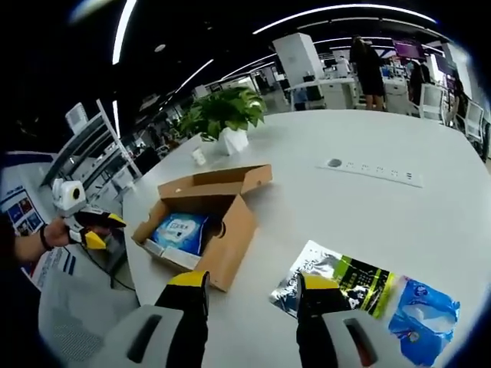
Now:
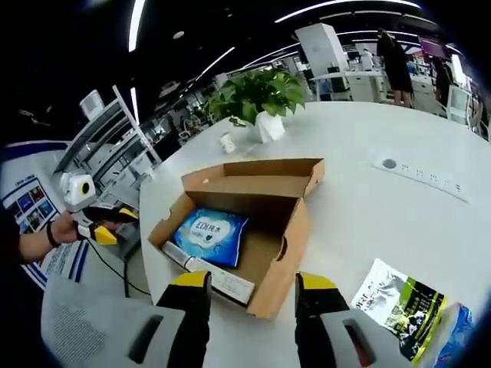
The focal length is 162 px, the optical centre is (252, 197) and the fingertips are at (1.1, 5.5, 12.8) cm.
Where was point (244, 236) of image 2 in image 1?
[205, 230]
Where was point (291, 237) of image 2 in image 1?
[229, 223]
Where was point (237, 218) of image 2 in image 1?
[200, 218]
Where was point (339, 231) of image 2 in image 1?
[280, 222]
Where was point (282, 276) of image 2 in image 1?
[225, 252]
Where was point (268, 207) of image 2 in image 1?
[221, 206]
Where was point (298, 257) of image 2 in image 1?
[242, 242]
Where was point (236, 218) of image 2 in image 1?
[199, 217]
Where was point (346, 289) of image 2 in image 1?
[283, 266]
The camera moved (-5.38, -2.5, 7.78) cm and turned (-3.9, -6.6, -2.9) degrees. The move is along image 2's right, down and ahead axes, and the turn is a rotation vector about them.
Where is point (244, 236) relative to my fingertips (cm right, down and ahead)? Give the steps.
In image 1: (205, 230)
Lens distortion: too large to triangulate
Depth ≈ 31.5 cm
Right of the camera = (x - centre x) × depth / focal length = (244 - 252) × 31.5 / 162 = -1.6 cm
Down from the camera = (y - centre y) × depth / focal length = (236 - 197) × 31.5 / 162 = 7.6 cm
From the fingertips = (right, down, depth) - fingertips = (-1.6, 7.6, 31.5) - (1.1, 5.5, 12.8) = (-2.7, 2.1, 18.7) cm
Between the fingers? no
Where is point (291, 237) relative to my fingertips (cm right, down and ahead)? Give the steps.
In image 1: (229, 223)
Lens distortion: small
With the camera's turn undone = (229, 223) rotated by (3.9, 6.6, 2.9) degrees = (247, 211)
Shift in x = 247 - 291 = -44 px
Pixels from centre = 247 - 252 = -5 px
Depth = (focal length × move right - pixels from centre × move ahead) / shift = (162 × (-5.38) - (-5) × 7.78) / (-44) = (-871.56 - (-38.9)) / (-44) = -832.66 / (-44) = 18.9 cm
Right of the camera ≈ 4.8 cm
Down from the camera ≈ 4.9 cm
From the fingertips = (right, down, depth) - fingertips = (4.8, 4.9, 18.9) - (1.1, 5.5, 12.8) = (3.7, -0.6, 6.1) cm
Between the fingers? no
